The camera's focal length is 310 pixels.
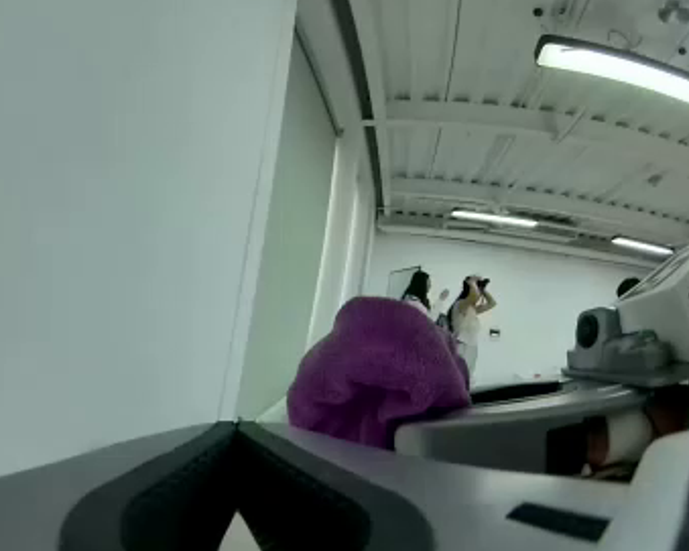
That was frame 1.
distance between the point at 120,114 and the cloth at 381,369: 47.7 centimeters.
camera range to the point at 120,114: 33.4 centimeters.
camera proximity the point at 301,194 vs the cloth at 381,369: The cloth at 381,369.
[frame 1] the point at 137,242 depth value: 40.5 centimeters.
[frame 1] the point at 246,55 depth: 67.2 centimeters.
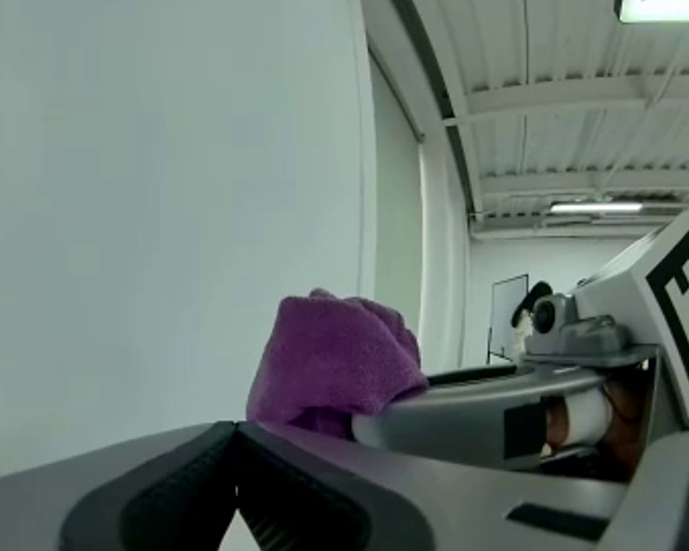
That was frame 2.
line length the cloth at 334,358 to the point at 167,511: 8.0 centimeters.
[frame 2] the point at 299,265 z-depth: 46.6 centimeters.
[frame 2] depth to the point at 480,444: 10.8 centimeters.
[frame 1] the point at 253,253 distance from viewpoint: 82.0 centimeters.
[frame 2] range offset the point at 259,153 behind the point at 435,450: 27.3 centimeters.
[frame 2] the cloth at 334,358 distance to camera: 12.3 centimeters.
